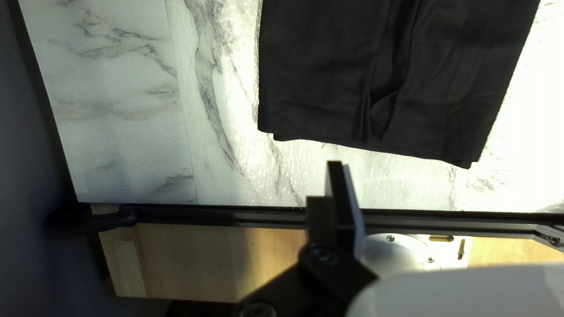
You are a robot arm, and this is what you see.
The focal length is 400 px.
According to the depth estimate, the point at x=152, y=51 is 44 cm from the camera.
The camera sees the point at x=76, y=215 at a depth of 51 cm.
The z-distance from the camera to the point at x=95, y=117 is 48 cm.
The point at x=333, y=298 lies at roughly 10 cm from the camera.
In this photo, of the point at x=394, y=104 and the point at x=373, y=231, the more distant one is the point at x=373, y=231.
